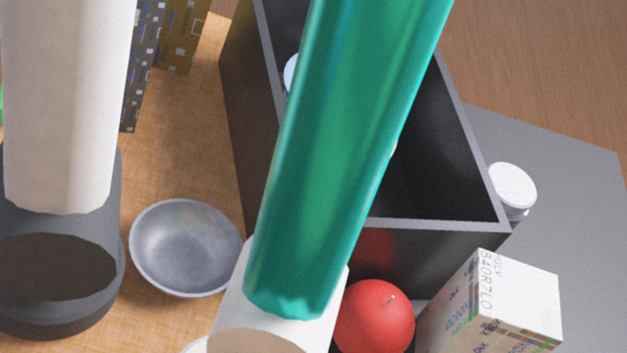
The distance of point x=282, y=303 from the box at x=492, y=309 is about 24 centimetres.
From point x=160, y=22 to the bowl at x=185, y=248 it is 20 centimetres.
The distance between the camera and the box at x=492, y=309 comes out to 62 centimetres.
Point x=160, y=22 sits 66 centimetres from the camera.
